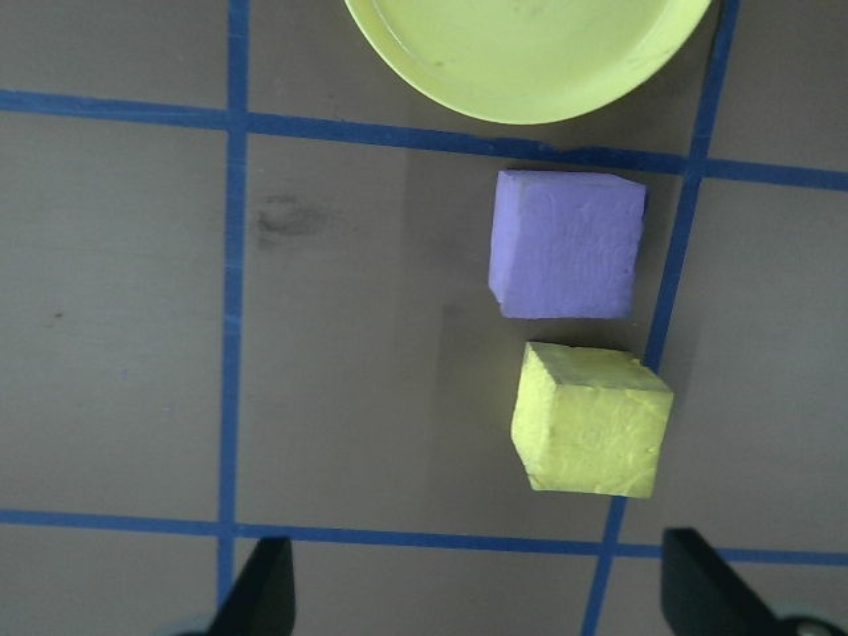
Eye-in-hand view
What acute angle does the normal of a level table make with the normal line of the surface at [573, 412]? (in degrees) 1
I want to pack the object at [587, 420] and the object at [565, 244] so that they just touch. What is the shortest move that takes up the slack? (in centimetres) 3
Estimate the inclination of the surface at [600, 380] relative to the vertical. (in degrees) 2
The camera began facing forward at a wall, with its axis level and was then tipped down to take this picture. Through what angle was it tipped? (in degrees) 73
